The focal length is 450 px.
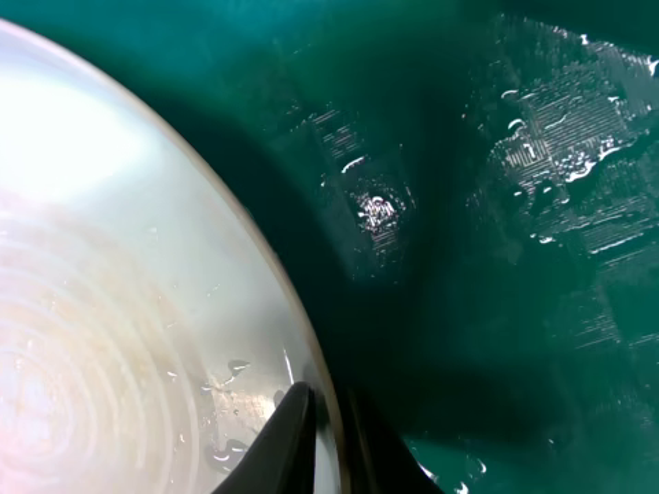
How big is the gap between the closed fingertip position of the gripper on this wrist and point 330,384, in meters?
0.007

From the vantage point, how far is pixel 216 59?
8.5 centimetres

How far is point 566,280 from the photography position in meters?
0.081

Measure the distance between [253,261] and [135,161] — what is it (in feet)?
0.107

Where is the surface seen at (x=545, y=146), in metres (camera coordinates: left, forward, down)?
(-0.037, 0.077, -0.017)

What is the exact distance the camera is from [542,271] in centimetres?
8.2

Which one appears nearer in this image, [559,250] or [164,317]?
[559,250]

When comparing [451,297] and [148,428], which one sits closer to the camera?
[451,297]

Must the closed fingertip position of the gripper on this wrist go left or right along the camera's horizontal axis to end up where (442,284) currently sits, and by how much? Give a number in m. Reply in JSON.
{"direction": "right", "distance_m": 0.022}

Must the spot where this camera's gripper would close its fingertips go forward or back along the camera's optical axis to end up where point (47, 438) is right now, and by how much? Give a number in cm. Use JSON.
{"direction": "forward", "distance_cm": 2.1}

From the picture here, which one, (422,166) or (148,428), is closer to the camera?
(422,166)

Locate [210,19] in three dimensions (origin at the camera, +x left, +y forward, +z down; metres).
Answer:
(0.022, 0.083, -0.043)

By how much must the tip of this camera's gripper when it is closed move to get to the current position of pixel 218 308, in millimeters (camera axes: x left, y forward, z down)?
(23, 1, -21)

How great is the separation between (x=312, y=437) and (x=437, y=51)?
2.77 inches

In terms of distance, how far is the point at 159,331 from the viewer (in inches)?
4.01

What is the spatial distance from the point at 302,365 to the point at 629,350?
6.2cm

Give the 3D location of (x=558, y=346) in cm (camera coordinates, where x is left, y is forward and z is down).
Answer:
(-4.3, 8.4, 1.9)

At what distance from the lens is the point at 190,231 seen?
0.093 meters

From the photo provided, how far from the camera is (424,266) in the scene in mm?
86

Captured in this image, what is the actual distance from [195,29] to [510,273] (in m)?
0.075

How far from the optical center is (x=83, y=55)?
8.8 cm

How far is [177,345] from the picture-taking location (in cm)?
10.1

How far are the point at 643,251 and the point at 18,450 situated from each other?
0.155 metres

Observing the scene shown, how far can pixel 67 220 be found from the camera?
0.330 feet

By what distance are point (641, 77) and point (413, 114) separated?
37 mm
